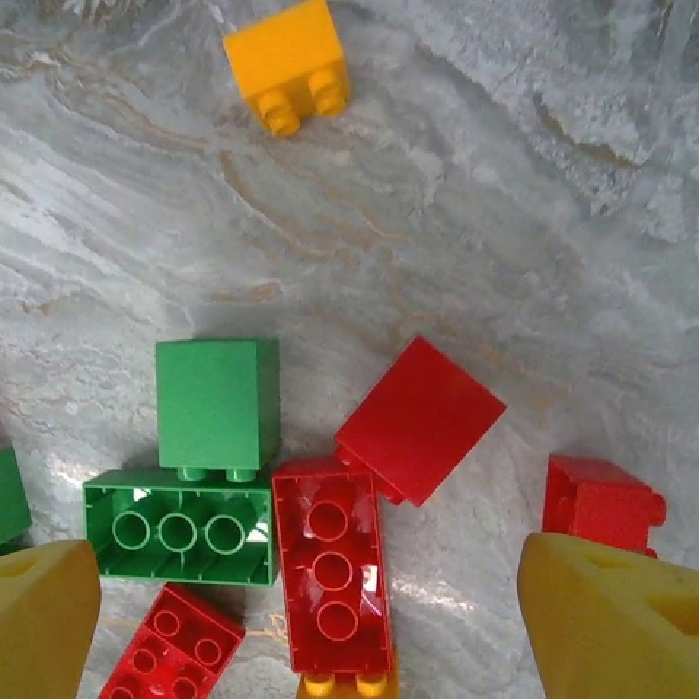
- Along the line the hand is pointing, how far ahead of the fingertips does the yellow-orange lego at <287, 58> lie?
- About 11 cm.
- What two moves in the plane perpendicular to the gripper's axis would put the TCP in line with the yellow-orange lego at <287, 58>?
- Left: 1 cm and up: 8 cm.
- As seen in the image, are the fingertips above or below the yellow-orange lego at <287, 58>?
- Below.
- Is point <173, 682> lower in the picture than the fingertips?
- Yes.
